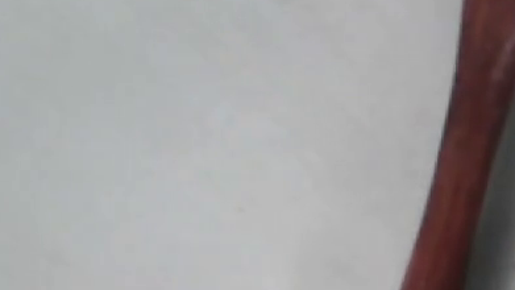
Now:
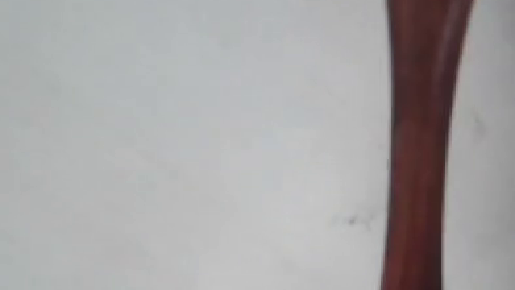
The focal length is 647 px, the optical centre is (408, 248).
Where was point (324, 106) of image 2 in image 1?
[349, 268]
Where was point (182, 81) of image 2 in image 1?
[192, 248]
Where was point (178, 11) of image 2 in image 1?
[186, 180]
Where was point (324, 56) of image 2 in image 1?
[348, 219]
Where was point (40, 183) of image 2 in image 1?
out of view
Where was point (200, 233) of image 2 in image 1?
out of view
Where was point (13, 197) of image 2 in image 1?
out of view
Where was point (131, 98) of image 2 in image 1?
[137, 266]
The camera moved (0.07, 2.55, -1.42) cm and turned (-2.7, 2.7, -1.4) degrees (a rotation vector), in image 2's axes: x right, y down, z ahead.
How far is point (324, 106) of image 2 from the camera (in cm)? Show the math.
In image 1: (349, 268)
Lens distortion: small
With the camera's turn undone = (349, 268) rotated by (2.7, -2.7, 1.4) degrees = (318, 236)
Shift in y = 236 − 106 = 130 px
Pixels from centre = 236 − 248 = -12 px
Depth = (focal length × move down − pixels from centre × move ahead) ÷ shift = (647 × 2.55 − (-12) × (-1.42)) ÷ 130 = (1649.85 − 17.04) ÷ 130 = 1632.81 ÷ 130 = 12.6 cm
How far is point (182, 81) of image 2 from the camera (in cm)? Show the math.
In image 1: (192, 248)
Lens distortion: small
With the camera's turn undone = (192, 248) rotated by (2.7, -2.7, 1.4) degrees = (158, 211)
Shift in y = 211 − 81 = 130 px
Pixels from centre = 211 − 248 = -37 px
Depth = (focal length × move down − pixels from centre × move ahead) ÷ shift = (647 × 2.55 − (-37) × (-1.42)) ÷ 130 = (1649.85 − 52.54) ÷ 130 = 1597.31 ÷ 130 = 12.3 cm
